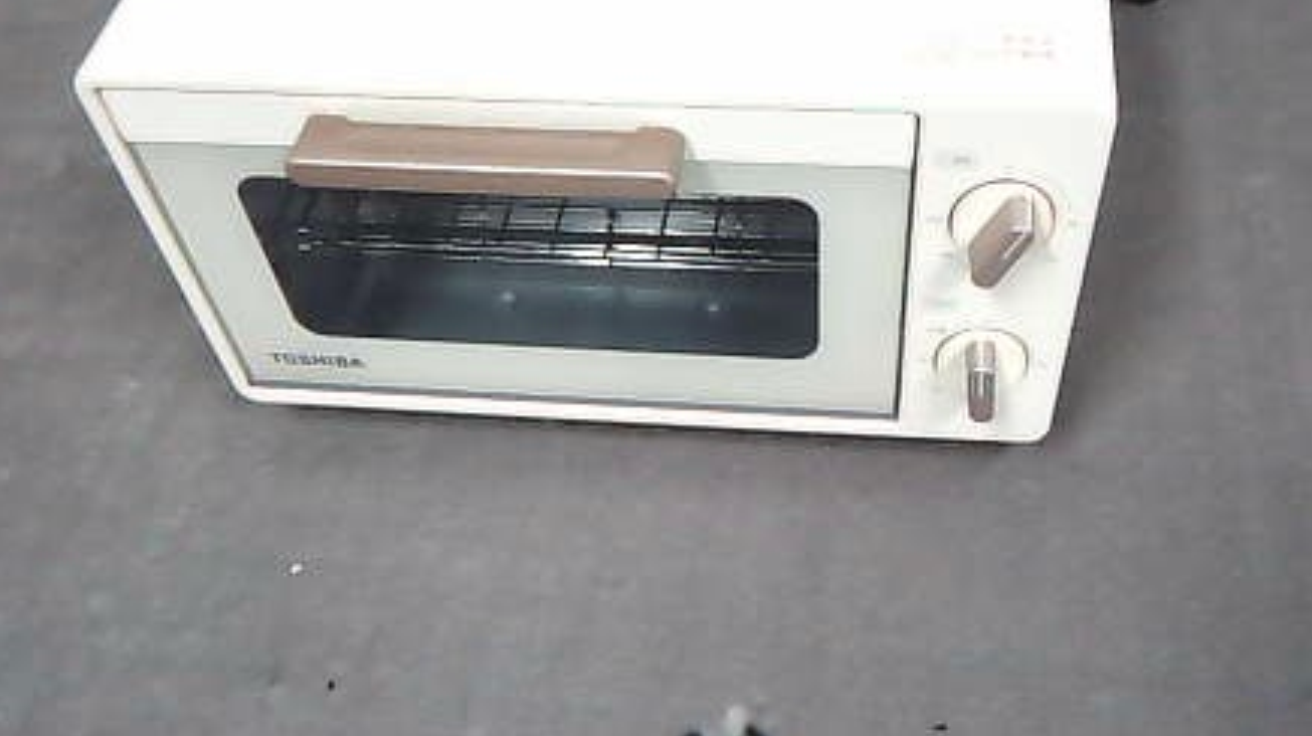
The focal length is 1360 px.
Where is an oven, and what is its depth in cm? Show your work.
Position in the image: (616, 140)
Opposite edges: (85, 110), (1114, 110)
Apparent span = 1114 - 85 = 1029 px
True span ~ 35.4 cm
Distance from the camera = focal length * true span / apparent span = 1360 * 35.4 / 1029 = 46.8 cm
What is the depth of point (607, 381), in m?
0.585
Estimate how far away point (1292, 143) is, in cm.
73.3
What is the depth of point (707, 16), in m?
0.478
